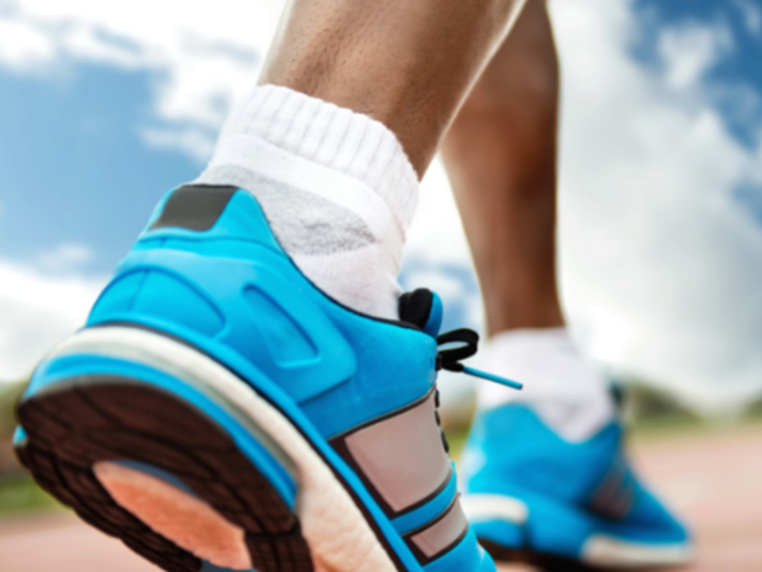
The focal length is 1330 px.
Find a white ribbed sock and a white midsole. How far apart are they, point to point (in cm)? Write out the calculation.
White ribbed sock: at (322, 190), depth ~ 52.4 cm
White midsole: at (317, 501), depth ~ 48.1 cm
Offset in the image plane ~ 11.8 cm
Depth offset = 52.4 - 48.1 = 4.3 cm
Distance = sqrt(offset in the image plane**2 + depth offset**2) = sqrt(11.8**2 + 4.3**2) = 12.6 cm
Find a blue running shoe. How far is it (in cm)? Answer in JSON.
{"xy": [276, 460], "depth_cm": 47.1}
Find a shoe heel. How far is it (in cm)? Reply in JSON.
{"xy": [157, 476], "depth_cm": 47.1}
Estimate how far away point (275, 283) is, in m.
0.498
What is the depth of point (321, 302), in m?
0.511
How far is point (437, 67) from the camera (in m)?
0.535
